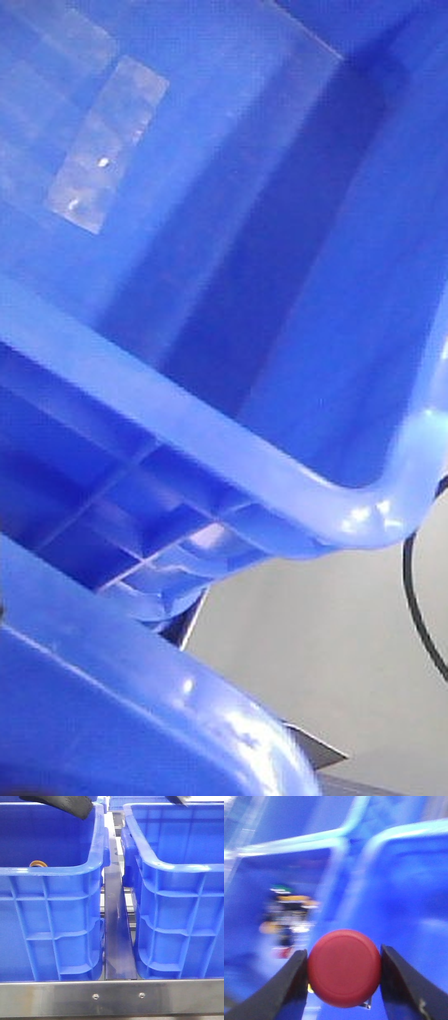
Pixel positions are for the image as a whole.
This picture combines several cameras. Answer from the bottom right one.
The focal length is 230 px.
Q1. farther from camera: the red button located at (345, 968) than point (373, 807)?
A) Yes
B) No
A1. B

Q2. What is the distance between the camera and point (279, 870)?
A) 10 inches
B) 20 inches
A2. B

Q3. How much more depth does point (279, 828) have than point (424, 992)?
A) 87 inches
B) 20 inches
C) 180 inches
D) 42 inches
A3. B

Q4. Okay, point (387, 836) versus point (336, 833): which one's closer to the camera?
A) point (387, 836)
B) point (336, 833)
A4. A

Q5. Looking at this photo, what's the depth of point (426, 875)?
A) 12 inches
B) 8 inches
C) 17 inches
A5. A

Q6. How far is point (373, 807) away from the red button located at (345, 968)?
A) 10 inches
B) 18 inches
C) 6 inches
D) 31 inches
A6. A

